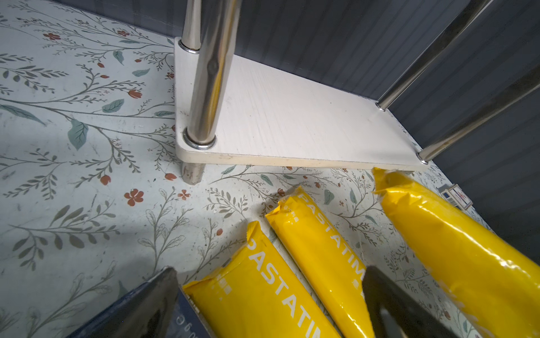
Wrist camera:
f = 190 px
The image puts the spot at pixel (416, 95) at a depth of 72.8 cm.
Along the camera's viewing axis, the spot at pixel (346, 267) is 21.6 cm out.
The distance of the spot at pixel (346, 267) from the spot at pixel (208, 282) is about 15.2 cm.
